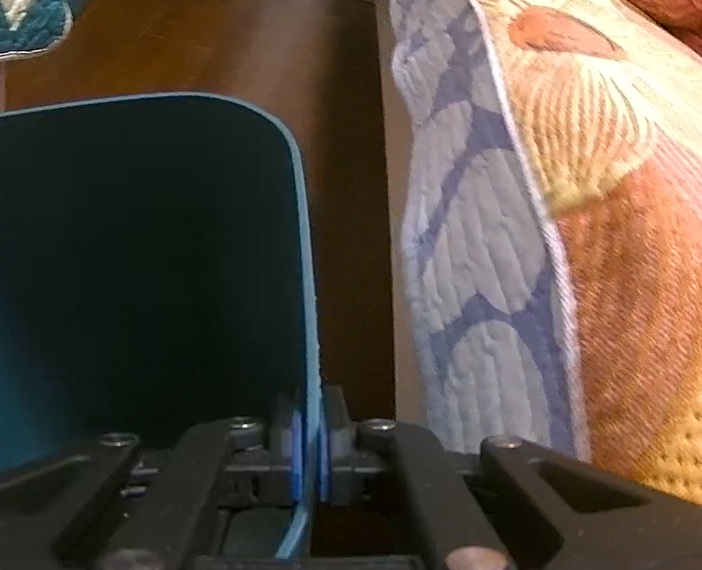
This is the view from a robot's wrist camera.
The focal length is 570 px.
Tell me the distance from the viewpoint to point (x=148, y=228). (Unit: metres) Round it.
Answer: 0.24 m
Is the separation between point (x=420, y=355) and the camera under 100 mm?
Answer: No
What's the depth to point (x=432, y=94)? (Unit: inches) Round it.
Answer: 17 in
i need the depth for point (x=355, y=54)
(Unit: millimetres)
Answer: 1162 mm
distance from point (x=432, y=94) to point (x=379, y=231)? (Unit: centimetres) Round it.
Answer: 35 cm
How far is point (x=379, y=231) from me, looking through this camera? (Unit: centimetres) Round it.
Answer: 76 cm
